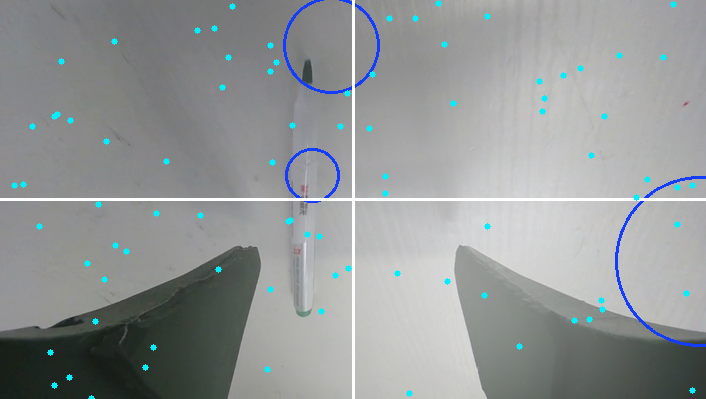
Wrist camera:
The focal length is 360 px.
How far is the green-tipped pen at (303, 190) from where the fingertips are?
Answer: Roughly 3.1 centimetres
